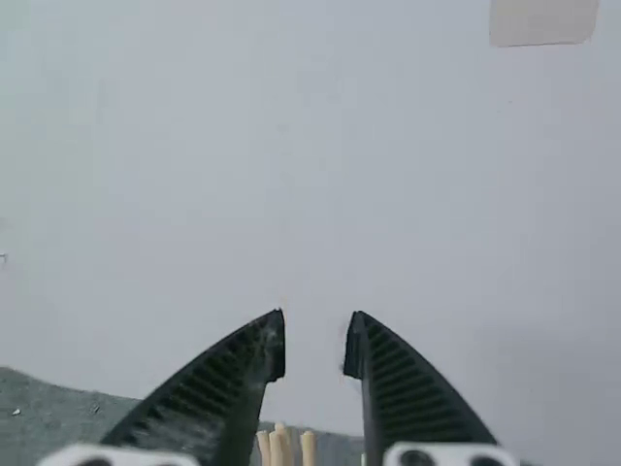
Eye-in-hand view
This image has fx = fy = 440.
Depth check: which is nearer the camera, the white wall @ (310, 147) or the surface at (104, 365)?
the white wall @ (310, 147)

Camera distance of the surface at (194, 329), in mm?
437 mm

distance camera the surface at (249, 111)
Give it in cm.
33.3 cm

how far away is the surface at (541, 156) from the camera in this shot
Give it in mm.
279 mm

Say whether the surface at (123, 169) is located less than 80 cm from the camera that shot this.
yes

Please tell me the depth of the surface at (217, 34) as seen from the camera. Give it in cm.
31.5 cm

